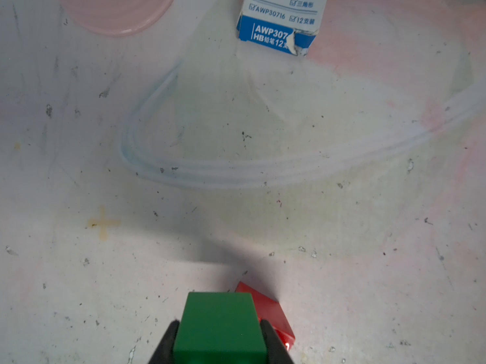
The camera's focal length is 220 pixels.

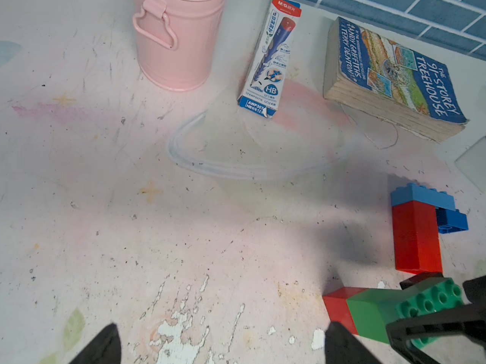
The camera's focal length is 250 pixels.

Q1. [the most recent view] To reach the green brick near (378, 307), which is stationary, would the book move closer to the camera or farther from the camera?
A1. closer

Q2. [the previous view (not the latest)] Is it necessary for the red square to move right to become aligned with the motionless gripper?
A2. no

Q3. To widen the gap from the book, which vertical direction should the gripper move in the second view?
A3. down

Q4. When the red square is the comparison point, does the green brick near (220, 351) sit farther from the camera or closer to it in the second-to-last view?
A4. closer

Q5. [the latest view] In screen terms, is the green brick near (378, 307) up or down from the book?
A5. down

